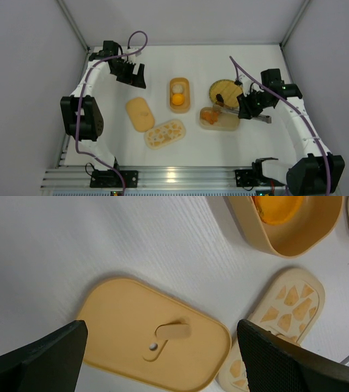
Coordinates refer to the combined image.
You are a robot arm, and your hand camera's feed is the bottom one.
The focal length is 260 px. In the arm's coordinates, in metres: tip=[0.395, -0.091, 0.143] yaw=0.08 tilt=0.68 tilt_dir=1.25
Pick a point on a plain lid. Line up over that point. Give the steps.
Plain lid: pixel (121, 333)
Spot straight below the gripper: (124, 284)
Offset right in the picture ≈ -0.004 m
Offset up in the picture ≈ -0.054 m
Picture right, in the arm's axes = (cos(yaw), sin(yaw)) = (cos(0.08), sin(0.08)) = (0.997, 0.080)
Picture up, in the arm's axes = (-sin(yaw), cos(yaw)) = (-0.080, 0.997)
Move = offset right × picture right + offset up × picture up = -0.004 × (0.997, 0.080) + (-0.054) × (-0.080, 0.997) = (0.000, -0.054) m
Target = tip + move = (0.395, -0.091) + (0.000, -0.054) = (0.395, -0.145) m
Distance to move = √(0.000² + (-0.054)²) = 0.054 m
Already lined up (within 0.02 m)? 0.054 ≥ 0.02, so no
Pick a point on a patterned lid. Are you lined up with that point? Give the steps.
Patterned lid: pixel (282, 313)
Spot straight below the gripper: (124, 284)
Offset right in the picture ≈ 0.203 m
Offset up in the picture ≈ -0.054 m
Picture right, in the arm's axes = (cos(yaw), sin(yaw)) = (cos(0.08), sin(0.08)) = (0.997, 0.080)
Picture up, in the arm's axes = (-sin(yaw), cos(yaw)) = (-0.080, 0.997)
Move = offset right × picture right + offset up × picture up = 0.203 × (0.997, 0.080) + (-0.054) × (-0.080, 0.997) = (0.207, -0.038) m
Target = tip + move = (0.395, -0.091) + (0.207, -0.038) = (0.602, -0.129) m
Distance to move = √(0.207² + (-0.038)²) = 0.210 m
Lined up (within 0.02 m)? 0.210 ≥ 0.02, so no
